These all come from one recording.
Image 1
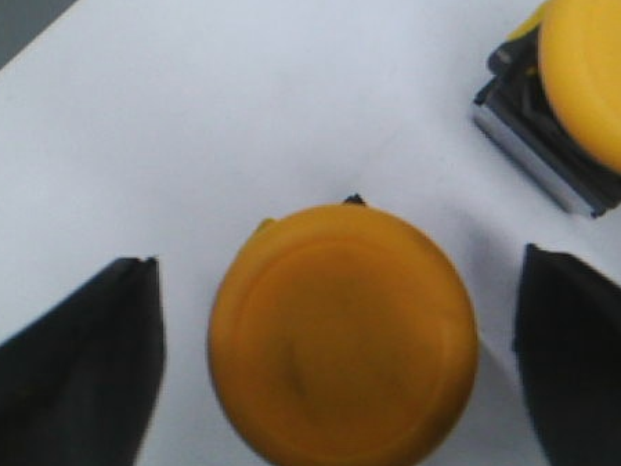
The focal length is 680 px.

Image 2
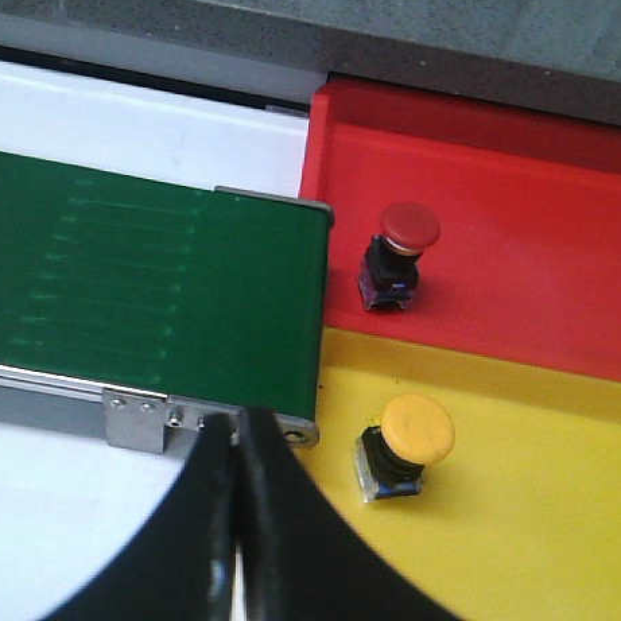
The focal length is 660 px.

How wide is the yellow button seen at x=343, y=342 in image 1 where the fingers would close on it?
Maybe 3.8 centimetres.
